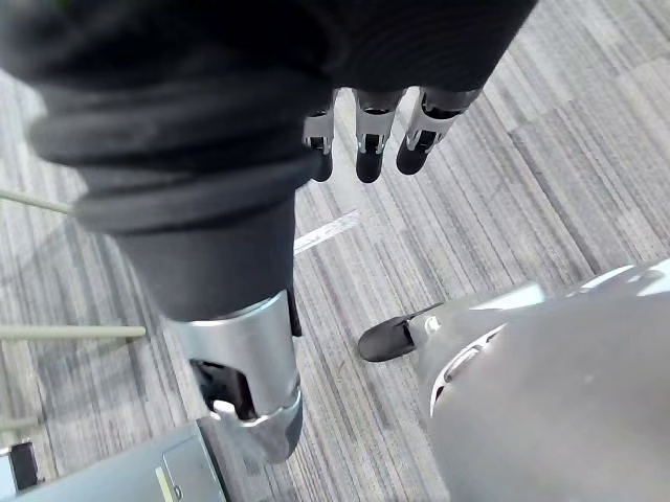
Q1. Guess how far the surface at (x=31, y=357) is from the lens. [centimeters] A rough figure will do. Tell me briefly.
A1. Roughly 79 centimetres.

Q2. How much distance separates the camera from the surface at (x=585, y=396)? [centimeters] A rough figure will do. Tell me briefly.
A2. About 11 centimetres.

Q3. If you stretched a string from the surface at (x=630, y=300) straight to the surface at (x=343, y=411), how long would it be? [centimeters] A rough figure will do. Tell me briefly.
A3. Best guess: 54 centimetres.

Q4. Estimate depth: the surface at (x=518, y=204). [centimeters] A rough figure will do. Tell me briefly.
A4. About 60 centimetres.

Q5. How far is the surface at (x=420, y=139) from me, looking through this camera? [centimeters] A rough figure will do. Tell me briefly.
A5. 15 centimetres, roughly.

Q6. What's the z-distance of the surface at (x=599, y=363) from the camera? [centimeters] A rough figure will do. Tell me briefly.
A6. 12 centimetres from the camera.

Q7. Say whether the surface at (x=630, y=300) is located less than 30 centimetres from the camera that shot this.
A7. Yes.

